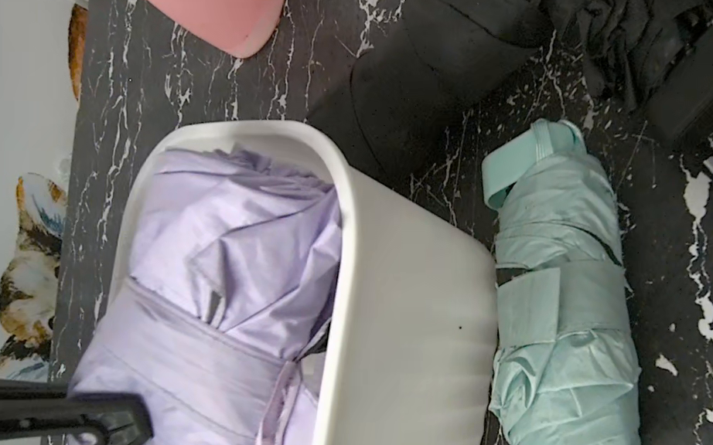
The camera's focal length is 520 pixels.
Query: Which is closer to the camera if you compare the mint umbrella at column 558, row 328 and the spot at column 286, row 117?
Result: The mint umbrella at column 558, row 328.
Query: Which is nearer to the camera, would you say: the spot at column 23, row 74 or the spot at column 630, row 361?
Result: The spot at column 630, row 361.
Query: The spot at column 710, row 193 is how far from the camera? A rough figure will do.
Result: 22 cm.
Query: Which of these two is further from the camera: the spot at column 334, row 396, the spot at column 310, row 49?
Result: The spot at column 310, row 49.
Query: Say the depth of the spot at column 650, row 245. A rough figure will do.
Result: 23 cm.
